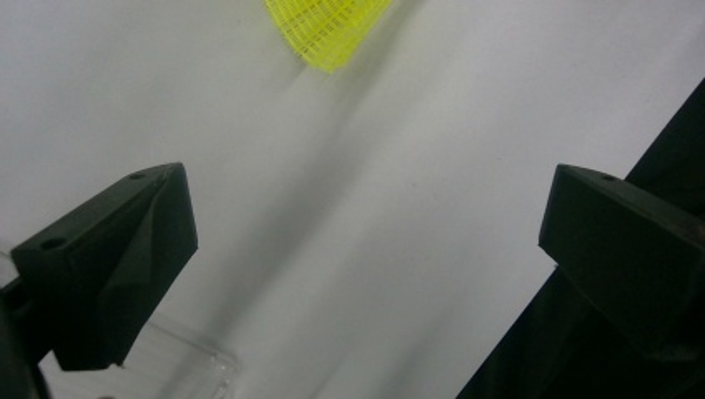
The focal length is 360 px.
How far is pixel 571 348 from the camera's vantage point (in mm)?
254

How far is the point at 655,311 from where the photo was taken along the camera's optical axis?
0.214 feet

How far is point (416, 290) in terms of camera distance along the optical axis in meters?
0.185

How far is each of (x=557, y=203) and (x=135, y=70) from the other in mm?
152

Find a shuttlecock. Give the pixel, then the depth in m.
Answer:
(328, 27), 0.145 m

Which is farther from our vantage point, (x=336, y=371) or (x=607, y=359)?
(x=607, y=359)

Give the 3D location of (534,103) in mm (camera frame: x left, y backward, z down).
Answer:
(-90, -177, -47)

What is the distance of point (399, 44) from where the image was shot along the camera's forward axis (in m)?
0.157

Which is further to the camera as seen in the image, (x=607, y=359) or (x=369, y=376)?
(x=607, y=359)

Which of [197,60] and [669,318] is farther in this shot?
[197,60]

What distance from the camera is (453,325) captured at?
0.194 m

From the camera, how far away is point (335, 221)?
16.8 cm

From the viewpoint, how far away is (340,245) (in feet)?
0.560

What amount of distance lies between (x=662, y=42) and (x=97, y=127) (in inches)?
10.59

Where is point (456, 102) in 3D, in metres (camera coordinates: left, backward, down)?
(-0.048, -0.168, -0.046)

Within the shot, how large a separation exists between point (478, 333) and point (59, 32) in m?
0.232

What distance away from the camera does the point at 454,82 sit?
0.545ft
